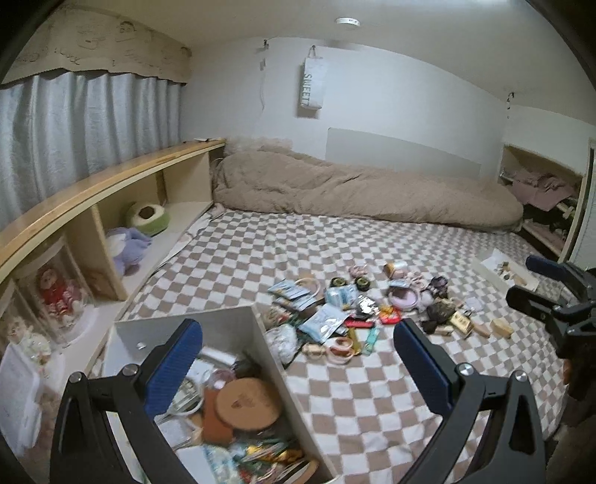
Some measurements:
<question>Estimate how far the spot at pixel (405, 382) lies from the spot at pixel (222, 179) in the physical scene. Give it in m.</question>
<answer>approximately 1.064 meters</answer>
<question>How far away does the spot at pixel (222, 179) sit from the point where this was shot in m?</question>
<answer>approximately 1.016 meters</answer>
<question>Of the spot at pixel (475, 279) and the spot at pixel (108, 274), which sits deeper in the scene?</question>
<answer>the spot at pixel (475, 279)</answer>
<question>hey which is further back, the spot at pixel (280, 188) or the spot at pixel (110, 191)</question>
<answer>the spot at pixel (280, 188)</answer>
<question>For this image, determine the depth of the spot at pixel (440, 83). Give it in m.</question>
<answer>approximately 0.919 meters</answer>
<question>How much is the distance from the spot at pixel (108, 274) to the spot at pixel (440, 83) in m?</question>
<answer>approximately 1.844 meters</answer>
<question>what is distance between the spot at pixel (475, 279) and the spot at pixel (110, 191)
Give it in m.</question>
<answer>approximately 1.166 meters</answer>
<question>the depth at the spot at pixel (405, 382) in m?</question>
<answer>approximately 0.373 meters</answer>
